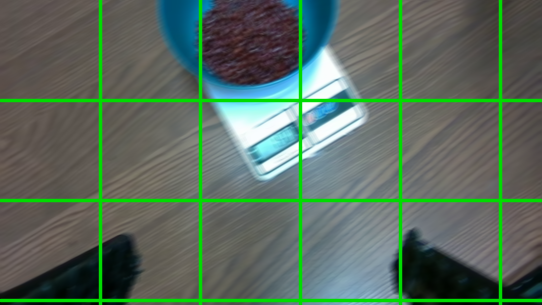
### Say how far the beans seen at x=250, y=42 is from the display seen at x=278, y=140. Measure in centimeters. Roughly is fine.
approx. 11 cm

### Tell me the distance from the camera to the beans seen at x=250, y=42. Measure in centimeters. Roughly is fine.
approx. 29 cm

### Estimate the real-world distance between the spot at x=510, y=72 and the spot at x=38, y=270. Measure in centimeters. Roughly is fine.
approx. 65 cm

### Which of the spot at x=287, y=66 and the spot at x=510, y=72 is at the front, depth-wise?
the spot at x=287, y=66

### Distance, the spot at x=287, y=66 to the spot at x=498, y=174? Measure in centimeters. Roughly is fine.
approx. 30 cm

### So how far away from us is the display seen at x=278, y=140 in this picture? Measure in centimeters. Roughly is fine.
approx. 33 cm

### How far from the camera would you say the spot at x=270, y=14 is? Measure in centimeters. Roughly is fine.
approx. 31 cm

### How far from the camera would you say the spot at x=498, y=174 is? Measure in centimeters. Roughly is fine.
approx. 34 cm

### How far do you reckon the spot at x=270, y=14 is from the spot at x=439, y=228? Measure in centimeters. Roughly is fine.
approx. 33 cm

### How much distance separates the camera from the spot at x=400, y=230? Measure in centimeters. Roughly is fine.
approx. 34 cm

